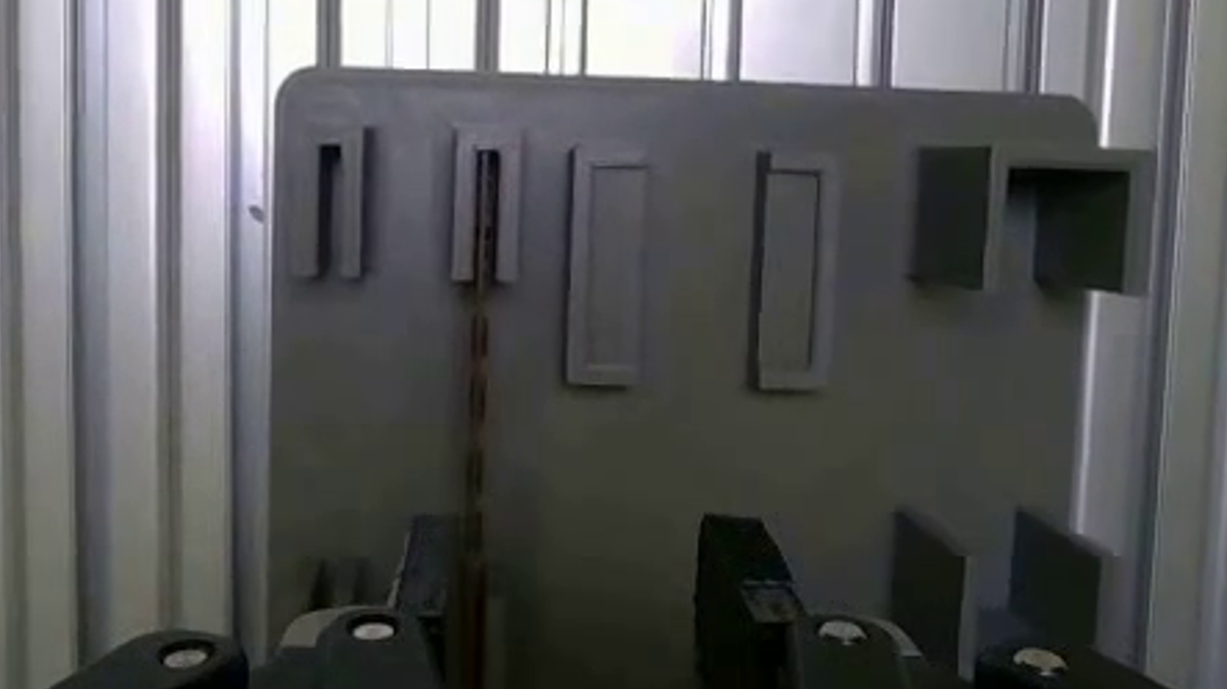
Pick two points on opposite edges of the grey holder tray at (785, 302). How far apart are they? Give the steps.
True size ≈ 20.5 cm
Edges: (272, 438), (1069, 474)
Size in pixels = sqrt((1069 - 272)^2 + (474 - 438)^2) = 798 px
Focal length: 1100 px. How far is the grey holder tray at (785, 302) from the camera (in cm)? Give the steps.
Depth = focal length * true size / size in pixels = 1100 * 20.5 / 798 = 28.3 cm
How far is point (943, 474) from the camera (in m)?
0.280
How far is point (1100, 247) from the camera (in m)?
0.251
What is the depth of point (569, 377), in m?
0.265
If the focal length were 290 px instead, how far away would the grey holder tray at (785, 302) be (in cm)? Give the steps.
Depth = focal length * true size / size in pixels = 290 * 20.5 / 798 = 7.4 cm
